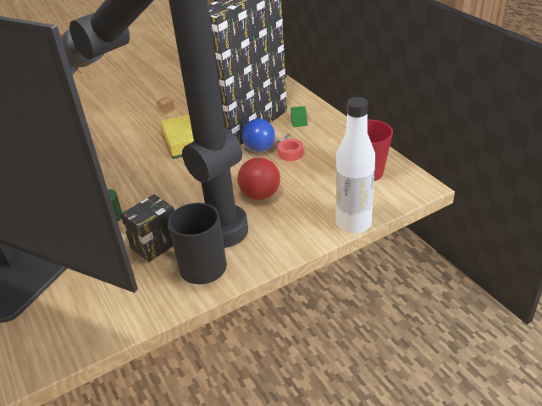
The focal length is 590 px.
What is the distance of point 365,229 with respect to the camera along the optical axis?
3.200 ft

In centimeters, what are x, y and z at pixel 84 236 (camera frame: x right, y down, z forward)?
(-24.3, 4.4, 76.5)

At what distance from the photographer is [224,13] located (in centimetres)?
102.5

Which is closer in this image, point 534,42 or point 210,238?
point 210,238

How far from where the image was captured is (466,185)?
1550 millimetres

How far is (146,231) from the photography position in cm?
91.7

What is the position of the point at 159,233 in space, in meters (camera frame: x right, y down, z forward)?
(-0.179, 0.048, 0.941)

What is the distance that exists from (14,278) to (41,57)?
0.466m

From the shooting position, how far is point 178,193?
109.0 cm

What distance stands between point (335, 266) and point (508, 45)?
0.791 metres

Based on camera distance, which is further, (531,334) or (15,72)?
(531,334)

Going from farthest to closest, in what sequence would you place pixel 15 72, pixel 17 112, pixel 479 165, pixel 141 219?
pixel 479 165 → pixel 141 219 → pixel 17 112 → pixel 15 72

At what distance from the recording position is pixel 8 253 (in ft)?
3.085

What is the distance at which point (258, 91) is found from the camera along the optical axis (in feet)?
3.887

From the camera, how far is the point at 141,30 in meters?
1.703

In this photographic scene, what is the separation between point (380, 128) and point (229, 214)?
0.331 m

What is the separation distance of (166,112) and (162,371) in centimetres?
66.6
